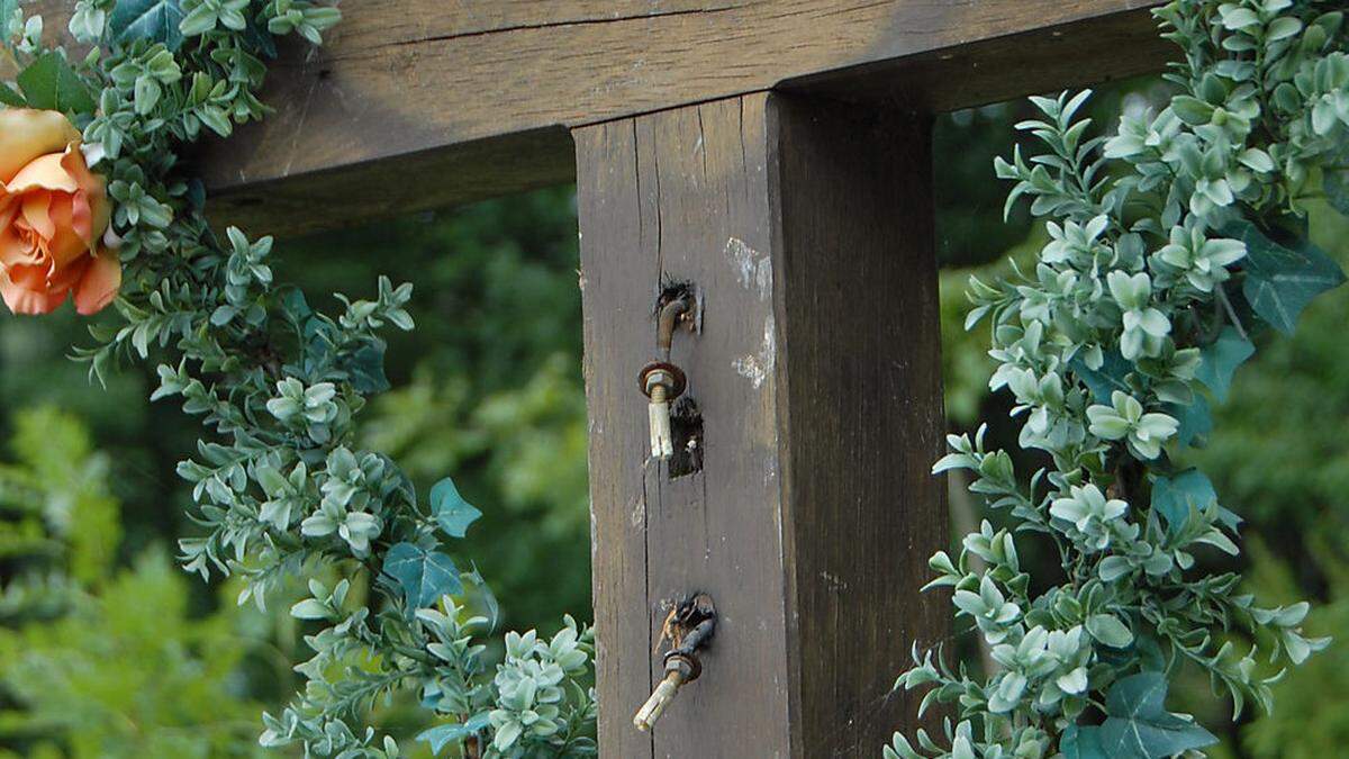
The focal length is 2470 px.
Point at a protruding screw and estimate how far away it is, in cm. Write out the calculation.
Pixel: (660, 404)
Edges: (661, 362), (661, 458)
Apparent span = 458 - 362 = 96 px
Physical span ≈ 4.9 cm
Distance from the camera = focal length × physical span / apparent span = 2470 × 4.9 / 96 = 126.1 cm
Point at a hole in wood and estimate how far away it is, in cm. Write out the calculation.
Pixel: (686, 439)
Edges: (686, 476), (687, 397)
Apparent span = √((687 - 686)² + (476 - 397)²) = 79 px
Physical span ≈ 4.1 cm
Distance from the camera = focal length × physical span / apparent span = 2470 × 4.1 / 79 = 128.2 cm
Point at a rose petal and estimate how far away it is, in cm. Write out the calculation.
Pixel: (88, 195)
Edges: (73, 145), (100, 235)
Apparent span = √((100 - 73)² + (235 - 145)²) = 94 px
Physical span ≈ 5.5 cm
Distance from the camera = focal length × physical span / apparent span = 2470 × 5.5 / 94 = 144.5 cm
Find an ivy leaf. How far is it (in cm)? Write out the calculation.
Pixel: (1147, 721)
Edges: (1105, 703), (1212, 744)
Apparent span = √((1212 - 1105)² + (744 - 703)²) = 115 px
Physical span ≈ 5.3 cm
Distance from the camera = focal length × physical span / apparent span = 2470 × 5.3 / 115 = 113.8 cm
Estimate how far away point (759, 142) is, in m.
1.262
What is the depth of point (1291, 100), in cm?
112.5
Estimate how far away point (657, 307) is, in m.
1.291
